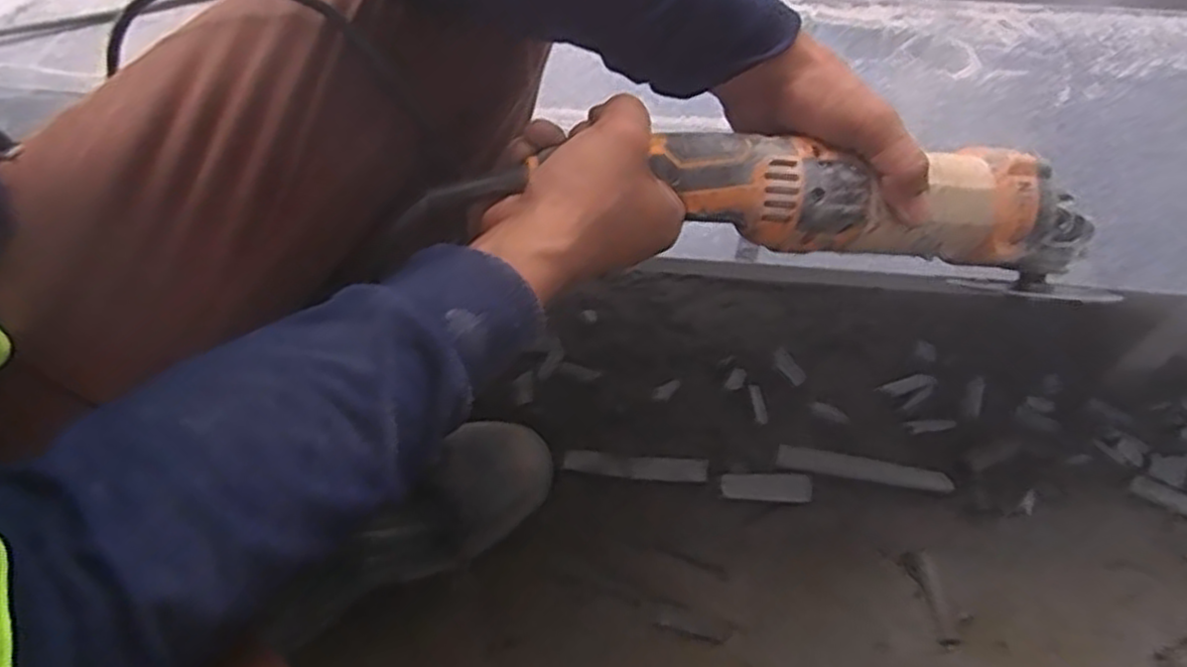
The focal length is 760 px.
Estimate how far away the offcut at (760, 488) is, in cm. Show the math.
Opposite edges: (720, 488), (812, 488)
True span ≈ 7.9 cm
Apparent span = 812 − 720 = 92 px
Depth = focal length × true span ÷ apparent span = 760 × 7.9 ÷ 92 = 65.3 cm
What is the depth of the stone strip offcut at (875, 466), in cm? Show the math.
Opposite edges: (777, 455), (953, 483)
True span ≈ 15.7 cm
Apparent span = √((953 − 777)² + (483 − 455)²) = 178 px
Depth = focal length × true span ÷ apparent span = 760 × 15.7 ÷ 178 = 67.0 cm
